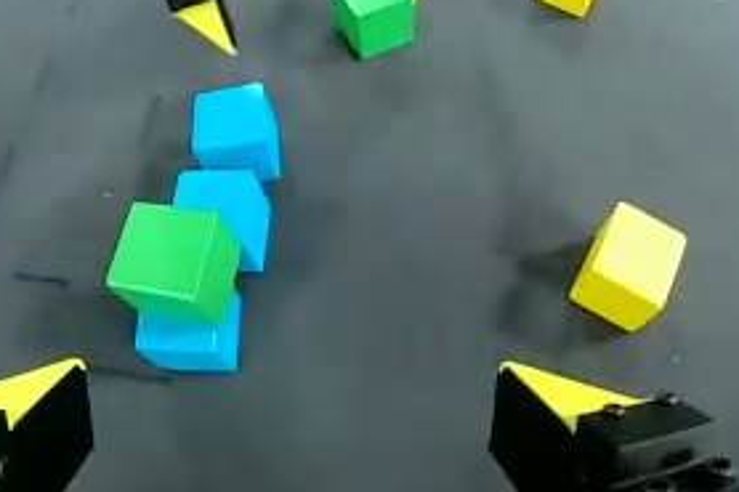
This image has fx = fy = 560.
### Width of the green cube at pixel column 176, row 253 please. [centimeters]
3.9 centimeters, roughly.

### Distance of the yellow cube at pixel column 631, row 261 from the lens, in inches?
6.3 inches, roughly.

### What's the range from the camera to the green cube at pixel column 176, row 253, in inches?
It's roughly 6.5 inches from the lens.

